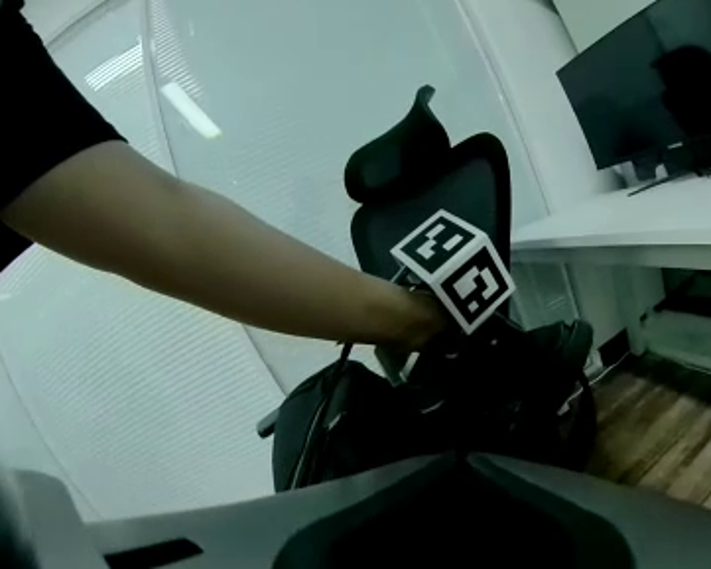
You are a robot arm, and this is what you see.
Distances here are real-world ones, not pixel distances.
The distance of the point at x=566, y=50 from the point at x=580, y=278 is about 43.4 inches.
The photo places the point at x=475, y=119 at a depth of 39.8 inches.
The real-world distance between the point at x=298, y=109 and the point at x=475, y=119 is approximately 25.6 inches.
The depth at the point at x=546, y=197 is 39.9 inches.
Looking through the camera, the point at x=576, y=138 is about 38.6 inches away.
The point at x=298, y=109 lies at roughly 39.7 inches from the camera.
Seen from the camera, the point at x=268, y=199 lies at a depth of 40.4 inches.
